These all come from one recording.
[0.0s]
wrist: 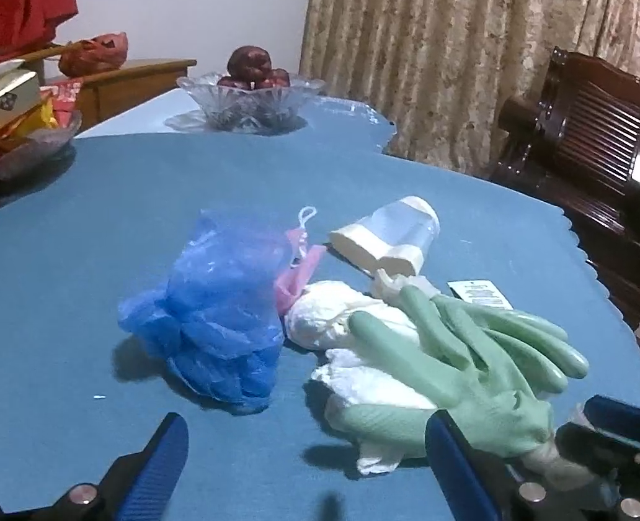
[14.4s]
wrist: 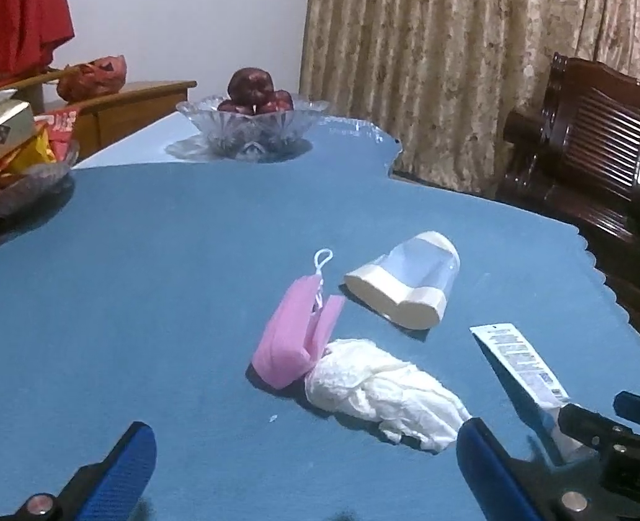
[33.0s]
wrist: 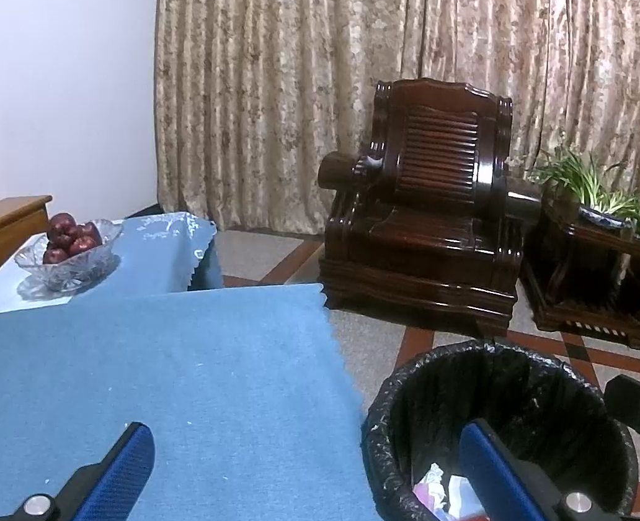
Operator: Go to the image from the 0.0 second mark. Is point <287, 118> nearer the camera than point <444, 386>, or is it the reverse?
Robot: Point <444, 386>
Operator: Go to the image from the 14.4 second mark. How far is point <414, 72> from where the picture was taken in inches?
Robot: Approx. 79.1 in
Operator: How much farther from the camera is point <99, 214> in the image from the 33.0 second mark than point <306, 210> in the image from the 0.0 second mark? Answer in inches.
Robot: 66.4 in
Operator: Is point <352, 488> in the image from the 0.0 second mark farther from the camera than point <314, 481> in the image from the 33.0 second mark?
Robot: No
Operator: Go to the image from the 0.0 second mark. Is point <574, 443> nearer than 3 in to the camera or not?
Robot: No
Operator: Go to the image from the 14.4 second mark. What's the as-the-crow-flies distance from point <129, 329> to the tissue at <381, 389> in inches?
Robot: Approx. 7.3 in
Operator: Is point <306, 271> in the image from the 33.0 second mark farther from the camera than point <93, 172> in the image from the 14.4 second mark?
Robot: Yes
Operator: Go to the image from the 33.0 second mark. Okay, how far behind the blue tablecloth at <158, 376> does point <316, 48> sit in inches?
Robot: Approx. 60.5 in
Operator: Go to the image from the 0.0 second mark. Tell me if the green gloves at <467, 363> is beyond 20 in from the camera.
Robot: No
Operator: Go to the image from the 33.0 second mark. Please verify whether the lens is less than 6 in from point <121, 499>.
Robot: Yes
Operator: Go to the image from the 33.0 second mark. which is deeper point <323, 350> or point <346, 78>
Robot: Point <346, 78>
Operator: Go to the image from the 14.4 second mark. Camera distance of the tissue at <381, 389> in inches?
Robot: Approx. 7.6 in
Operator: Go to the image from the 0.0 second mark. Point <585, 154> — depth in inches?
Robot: Approx. 56.2 in
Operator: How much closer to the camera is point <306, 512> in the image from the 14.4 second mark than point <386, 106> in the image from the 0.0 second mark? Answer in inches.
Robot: 80.7 in
